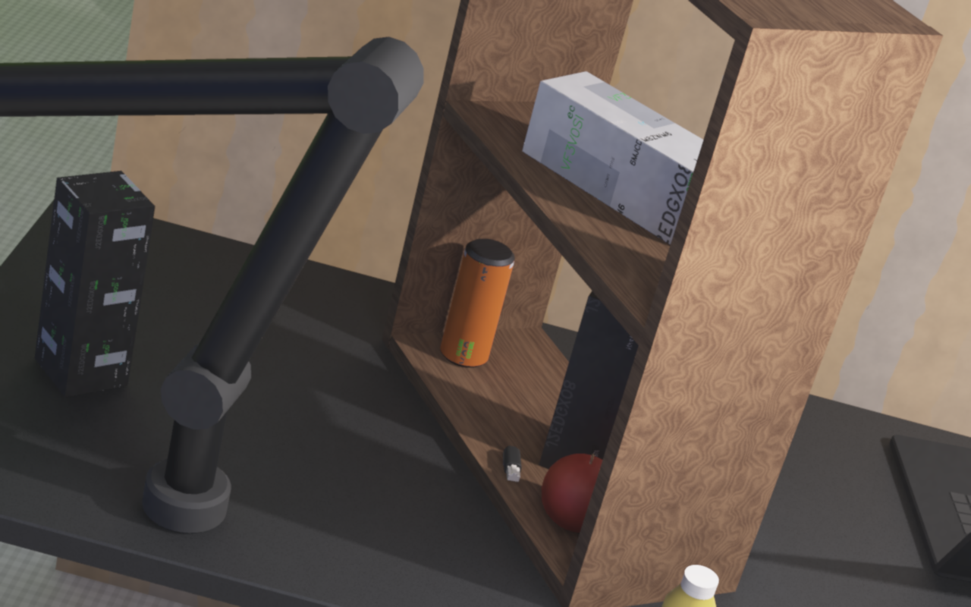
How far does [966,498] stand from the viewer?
6.524 ft

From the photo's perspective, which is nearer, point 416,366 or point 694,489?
point 694,489

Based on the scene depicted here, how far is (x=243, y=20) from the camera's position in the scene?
90.19 inches

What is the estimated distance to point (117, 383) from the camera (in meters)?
1.83

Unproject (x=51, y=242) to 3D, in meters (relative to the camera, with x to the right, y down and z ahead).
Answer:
(-0.415, -0.058, 1.771)

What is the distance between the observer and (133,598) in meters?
2.73

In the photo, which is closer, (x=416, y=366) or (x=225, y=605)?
(x=416, y=366)

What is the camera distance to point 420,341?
200.4cm

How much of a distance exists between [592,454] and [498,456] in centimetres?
13.8

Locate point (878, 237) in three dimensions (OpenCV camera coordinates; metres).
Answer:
(0.490, -0.083, 2.312)

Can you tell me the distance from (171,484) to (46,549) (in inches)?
4.81

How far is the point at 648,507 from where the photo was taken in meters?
1.65

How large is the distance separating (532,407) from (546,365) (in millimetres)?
91

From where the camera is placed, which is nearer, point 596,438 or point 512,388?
point 596,438

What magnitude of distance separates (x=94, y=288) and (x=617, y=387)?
507mm

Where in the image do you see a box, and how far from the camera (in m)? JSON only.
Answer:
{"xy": [614, 149], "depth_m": 1.718}

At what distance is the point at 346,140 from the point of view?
4.779 feet

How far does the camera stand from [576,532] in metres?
1.76

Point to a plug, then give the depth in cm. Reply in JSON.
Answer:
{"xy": [512, 463], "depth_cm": 181.8}
